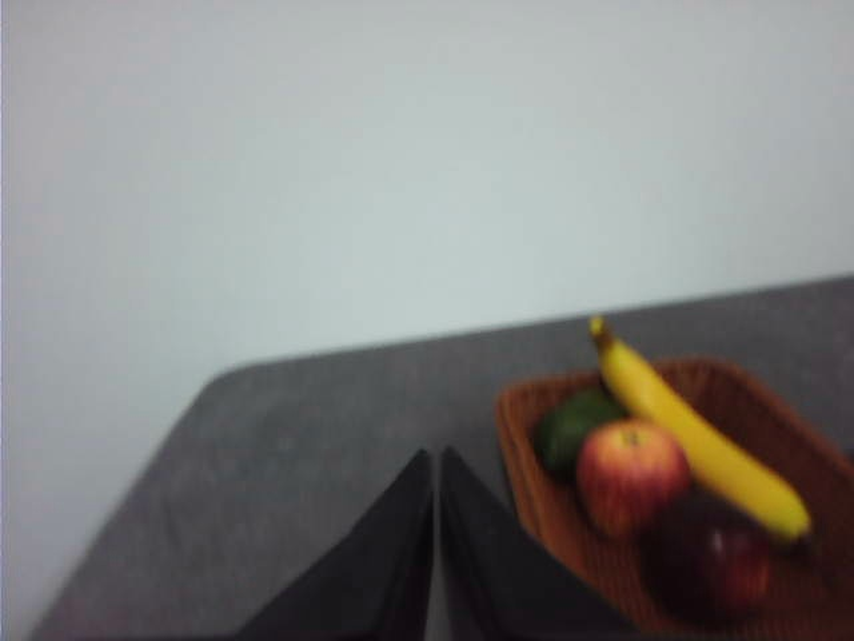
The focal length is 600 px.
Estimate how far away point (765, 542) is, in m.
0.303
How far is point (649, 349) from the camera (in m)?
0.663
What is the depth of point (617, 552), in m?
0.377
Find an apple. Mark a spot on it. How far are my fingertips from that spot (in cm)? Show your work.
Where the fingertips would meet: pixel (441, 466), depth ≈ 12.3 cm
Apple: pixel (630, 476), depth ≈ 35.7 cm
Ahead = object depth - fingertip depth = 35.7 - 12.3 = 23.4 cm
Right of the fingertips ≈ 11.3 cm
Down from the fingertips ≈ 6.1 cm
Straight-line distance = √(ahead² + right² + down²) = √(23.4² + 11.3² + 6.1²) = 26.7 cm
